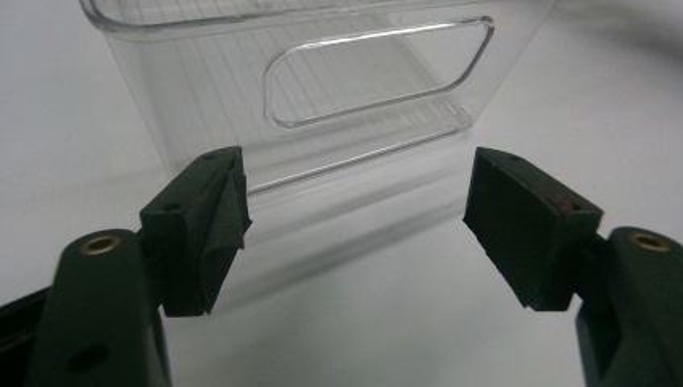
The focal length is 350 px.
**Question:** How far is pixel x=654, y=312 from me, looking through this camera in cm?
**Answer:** 5.5

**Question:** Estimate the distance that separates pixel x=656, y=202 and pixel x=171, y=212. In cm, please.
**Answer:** 23.7

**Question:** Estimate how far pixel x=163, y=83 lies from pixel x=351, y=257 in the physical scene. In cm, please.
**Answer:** 9.1

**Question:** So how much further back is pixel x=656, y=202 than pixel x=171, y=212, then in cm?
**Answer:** 11.7

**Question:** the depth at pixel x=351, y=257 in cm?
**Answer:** 14.3

